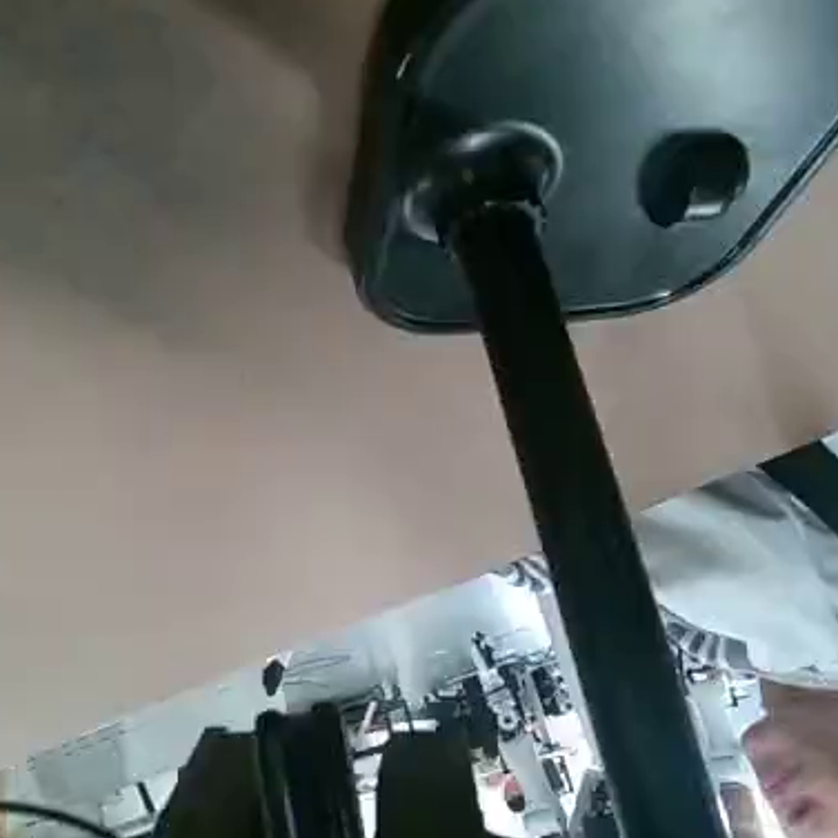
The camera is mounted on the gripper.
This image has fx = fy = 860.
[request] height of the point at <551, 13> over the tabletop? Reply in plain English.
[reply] Its height is 1.6 cm.
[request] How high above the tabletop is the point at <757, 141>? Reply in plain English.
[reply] It's 2.0 cm up.
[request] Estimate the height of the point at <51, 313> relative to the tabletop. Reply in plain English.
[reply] Its height is 0.0 cm.
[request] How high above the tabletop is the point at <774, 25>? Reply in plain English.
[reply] It's 1.8 cm up.
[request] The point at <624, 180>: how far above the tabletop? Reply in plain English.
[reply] It's 1.8 cm up.
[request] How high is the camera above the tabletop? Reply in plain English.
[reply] It's 14.7 cm up.
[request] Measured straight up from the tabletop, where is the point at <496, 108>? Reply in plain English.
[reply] Its height is 1.7 cm.
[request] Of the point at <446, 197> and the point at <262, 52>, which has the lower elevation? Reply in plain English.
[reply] The point at <262, 52> is lower.
